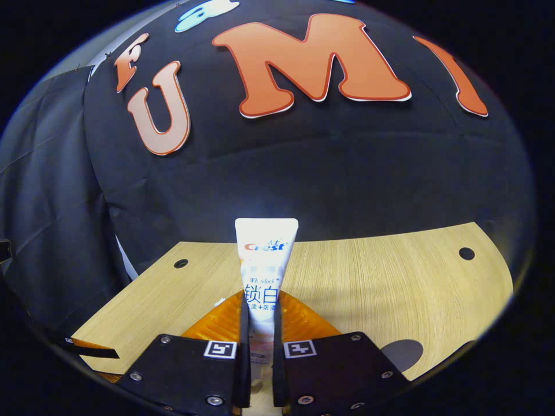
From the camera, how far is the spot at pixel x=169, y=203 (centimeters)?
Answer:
59.9 centimeters
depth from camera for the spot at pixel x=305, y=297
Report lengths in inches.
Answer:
13.4 inches
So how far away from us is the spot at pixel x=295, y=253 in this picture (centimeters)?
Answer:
49.9 centimeters
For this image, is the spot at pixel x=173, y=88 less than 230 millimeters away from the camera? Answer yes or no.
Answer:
no
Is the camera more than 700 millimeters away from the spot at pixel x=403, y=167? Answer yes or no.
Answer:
no
